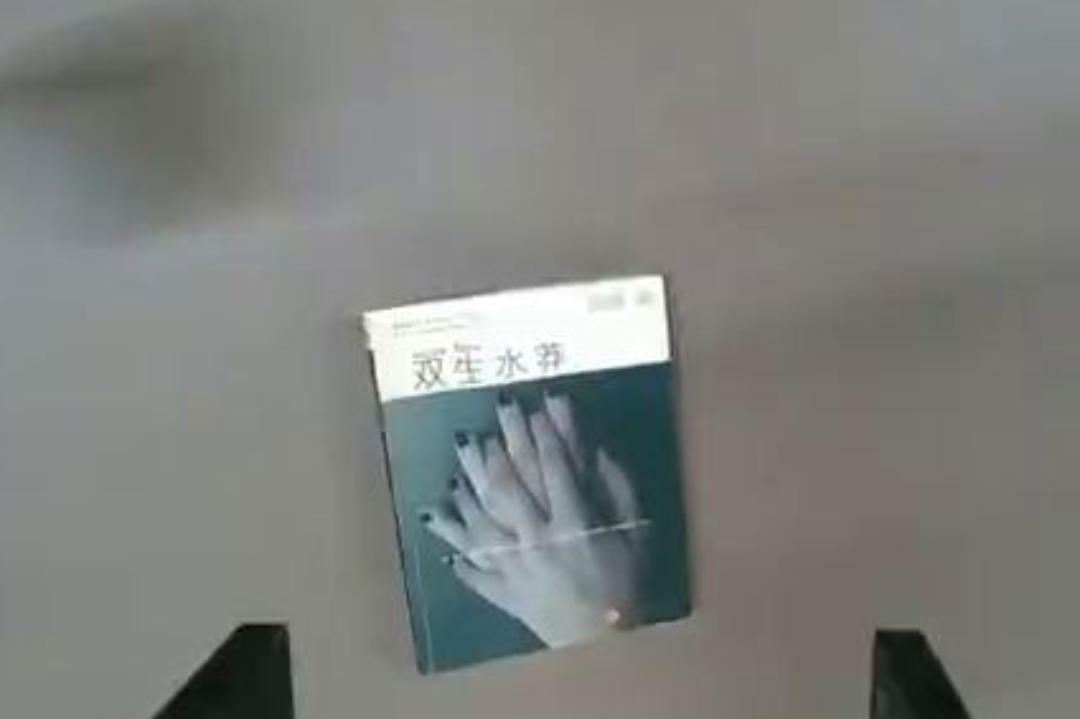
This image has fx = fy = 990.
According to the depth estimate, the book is 55.7 centimetres from the camera.
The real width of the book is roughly 16.4 centimetres.
